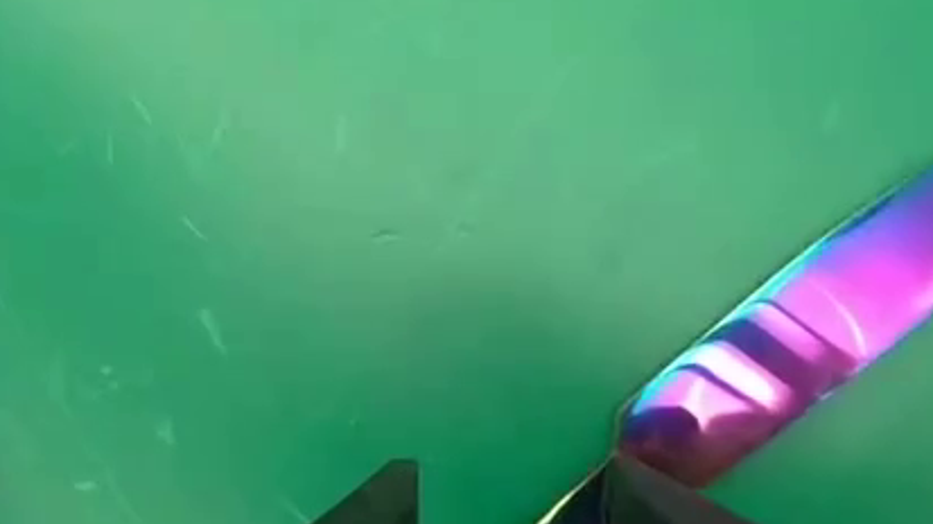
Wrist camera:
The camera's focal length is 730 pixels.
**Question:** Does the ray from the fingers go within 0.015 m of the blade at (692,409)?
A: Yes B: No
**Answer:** B

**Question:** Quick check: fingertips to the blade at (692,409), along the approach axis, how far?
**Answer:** 0.013 m.

